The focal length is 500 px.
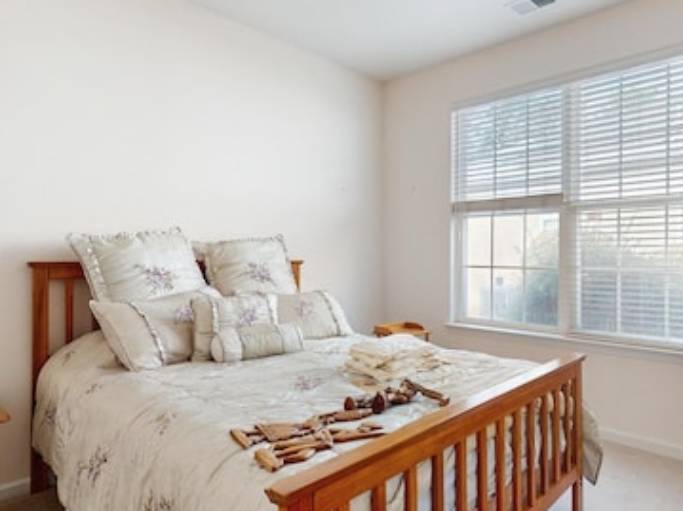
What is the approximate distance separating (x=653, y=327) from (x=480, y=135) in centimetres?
177

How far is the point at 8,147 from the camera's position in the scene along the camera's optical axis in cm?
256

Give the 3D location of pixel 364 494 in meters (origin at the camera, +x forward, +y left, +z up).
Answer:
(1.21, -0.06, -0.57)

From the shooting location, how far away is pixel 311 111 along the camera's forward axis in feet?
12.3

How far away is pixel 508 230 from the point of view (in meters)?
3.48

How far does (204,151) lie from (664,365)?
298 cm

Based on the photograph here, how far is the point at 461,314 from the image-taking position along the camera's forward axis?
12.4 feet

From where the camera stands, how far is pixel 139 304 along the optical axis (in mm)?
2385

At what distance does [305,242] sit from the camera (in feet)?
12.2

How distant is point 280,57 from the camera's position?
11.7 ft

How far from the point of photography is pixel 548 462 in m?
1.89

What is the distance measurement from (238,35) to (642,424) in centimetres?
345

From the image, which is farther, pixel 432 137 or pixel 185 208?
pixel 432 137

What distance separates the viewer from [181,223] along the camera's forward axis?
3.11 m

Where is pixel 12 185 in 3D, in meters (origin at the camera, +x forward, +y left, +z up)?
(2.58, 1.51, 0.33)

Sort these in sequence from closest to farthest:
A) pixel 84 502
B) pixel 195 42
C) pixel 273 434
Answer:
pixel 273 434, pixel 84 502, pixel 195 42

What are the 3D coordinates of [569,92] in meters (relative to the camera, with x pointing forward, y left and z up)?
(3.05, -1.47, 1.05)

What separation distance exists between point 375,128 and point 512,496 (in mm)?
3186

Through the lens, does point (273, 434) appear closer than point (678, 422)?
Yes

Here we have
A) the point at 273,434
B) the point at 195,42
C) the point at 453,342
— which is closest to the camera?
the point at 273,434

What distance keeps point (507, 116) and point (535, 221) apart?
2.56ft

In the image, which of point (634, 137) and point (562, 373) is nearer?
point (562, 373)

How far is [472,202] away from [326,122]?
1259mm
